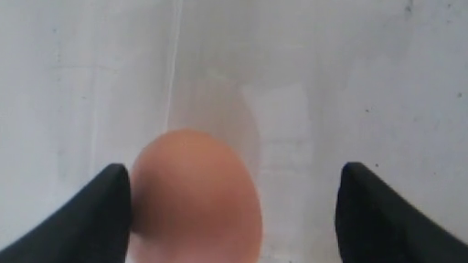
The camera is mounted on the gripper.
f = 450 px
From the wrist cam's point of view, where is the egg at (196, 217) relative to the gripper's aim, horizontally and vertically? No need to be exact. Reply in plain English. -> 1 cm to the left and 1 cm down should do it.
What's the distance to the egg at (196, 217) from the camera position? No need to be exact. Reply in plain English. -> The egg at (196, 217) sits about 12 cm away.
